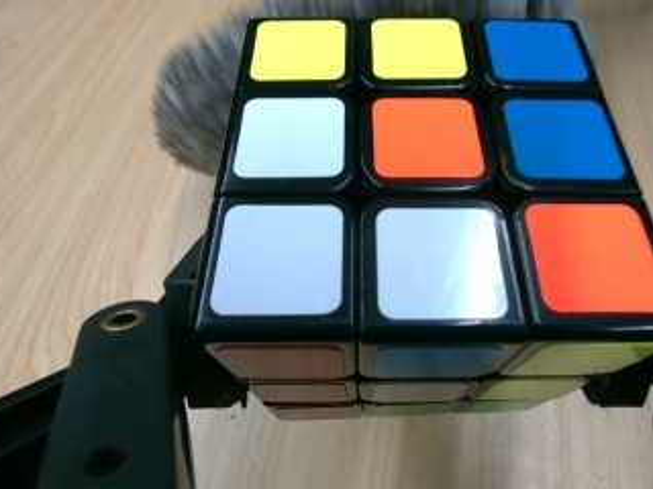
Question: Estimate how far the point at 49,206 lies from the cube seen at 427,174 in the physical scene. Use centimetres.
Answer: 21.6 centimetres.

Question: Is it the case that the point at 380,166 is closer to the camera than the point at 441,441? (Y/N)
Answer: Y.

Question: Estimate the real-world distance between the point at 572,439 and the point at 21,410. Use centimetres.
Answer: 14.6 centimetres.

